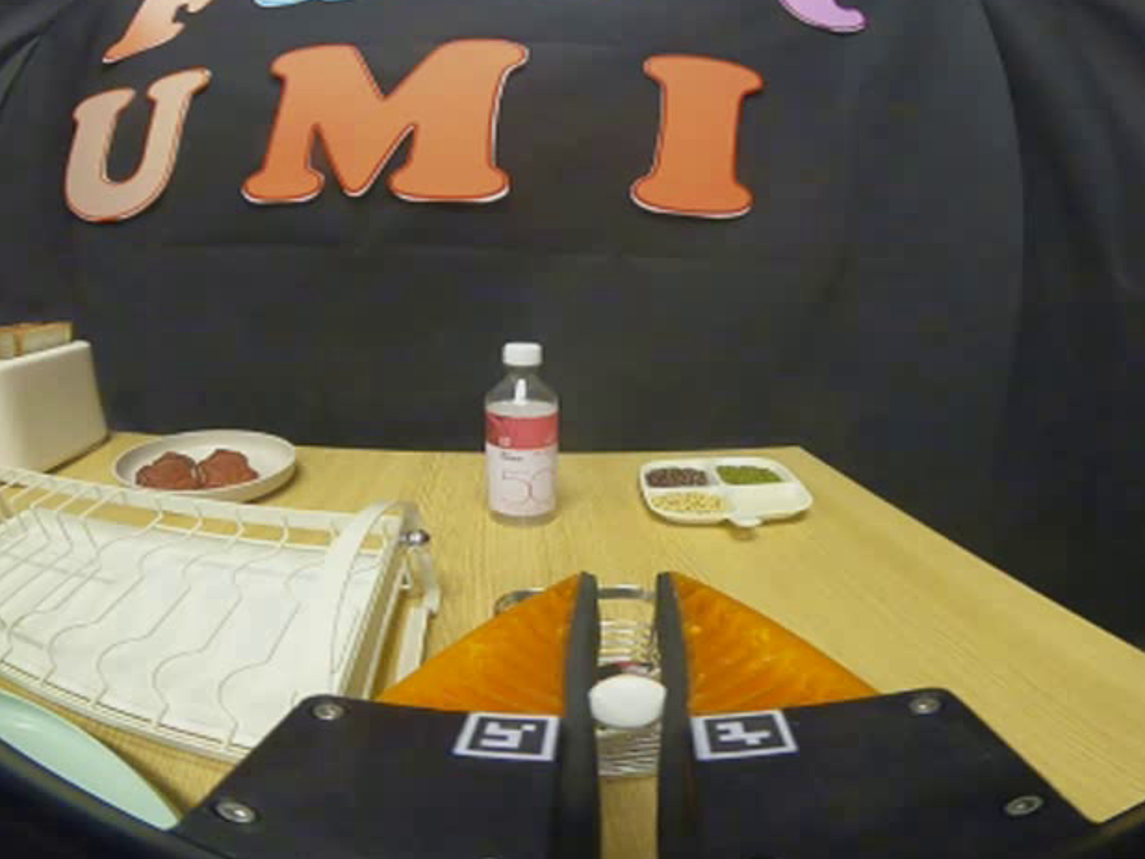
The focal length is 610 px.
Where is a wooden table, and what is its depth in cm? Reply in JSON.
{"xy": [889, 589], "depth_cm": 40.1}
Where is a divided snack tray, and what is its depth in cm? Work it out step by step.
Location: (724, 490)
Edges: (641, 492), (810, 492)
Span in the image = 810 - 641 = 169 px
Actual span ~ 16.5 cm
Distance = focal length * actual span / span in the image = 610 * 16.5 / 169 = 59.6 cm
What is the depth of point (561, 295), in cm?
72.4
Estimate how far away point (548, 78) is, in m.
0.69
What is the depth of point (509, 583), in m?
0.42
